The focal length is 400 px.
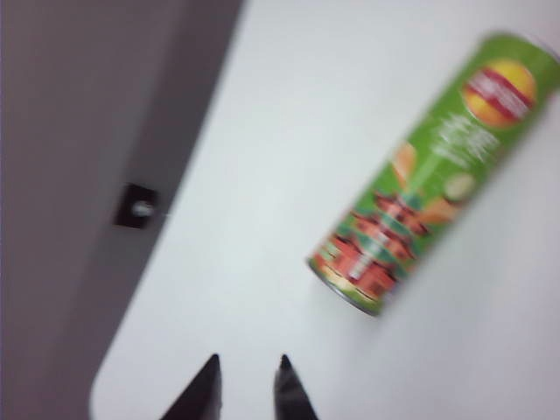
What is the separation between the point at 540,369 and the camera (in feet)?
0.891

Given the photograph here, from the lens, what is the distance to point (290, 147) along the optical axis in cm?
37.7

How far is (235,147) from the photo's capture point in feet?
1.310

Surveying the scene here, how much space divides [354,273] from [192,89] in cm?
73.4

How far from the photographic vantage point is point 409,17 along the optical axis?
1.180ft

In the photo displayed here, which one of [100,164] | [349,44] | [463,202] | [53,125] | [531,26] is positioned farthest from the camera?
[100,164]

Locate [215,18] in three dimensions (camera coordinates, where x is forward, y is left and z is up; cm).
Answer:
(88.1, 15.8, 42.5)

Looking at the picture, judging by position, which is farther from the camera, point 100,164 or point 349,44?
point 100,164

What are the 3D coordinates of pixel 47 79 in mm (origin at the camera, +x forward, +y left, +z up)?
(592, 356, 196)

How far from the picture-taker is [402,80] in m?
0.350

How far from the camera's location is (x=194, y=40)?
84.2 centimetres

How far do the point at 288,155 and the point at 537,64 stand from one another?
0.205 m

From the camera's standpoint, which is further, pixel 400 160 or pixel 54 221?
pixel 54 221

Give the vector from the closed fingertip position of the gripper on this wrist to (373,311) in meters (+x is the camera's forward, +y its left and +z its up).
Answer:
(0.174, -0.067, -0.030)

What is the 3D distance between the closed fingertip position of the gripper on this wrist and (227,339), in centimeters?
28.2

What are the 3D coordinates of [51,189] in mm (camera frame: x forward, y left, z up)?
(648, 383, 35)

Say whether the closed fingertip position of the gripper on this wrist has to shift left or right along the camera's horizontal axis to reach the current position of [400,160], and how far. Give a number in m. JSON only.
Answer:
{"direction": "right", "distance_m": 0.086}

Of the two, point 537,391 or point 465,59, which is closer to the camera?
point 537,391

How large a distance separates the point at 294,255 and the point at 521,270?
176 mm

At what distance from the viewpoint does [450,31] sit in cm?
34.3

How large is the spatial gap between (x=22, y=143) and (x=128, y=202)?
24.7 centimetres

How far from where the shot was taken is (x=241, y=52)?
1.377ft

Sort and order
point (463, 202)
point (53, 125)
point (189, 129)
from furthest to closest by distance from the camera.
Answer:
point (189, 129)
point (53, 125)
point (463, 202)

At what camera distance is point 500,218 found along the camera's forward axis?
0.983 feet

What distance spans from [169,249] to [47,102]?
1.221ft

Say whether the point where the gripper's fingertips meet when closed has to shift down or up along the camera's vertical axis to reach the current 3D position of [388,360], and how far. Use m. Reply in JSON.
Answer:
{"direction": "down", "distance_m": 0.078}

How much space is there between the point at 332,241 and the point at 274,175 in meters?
0.123
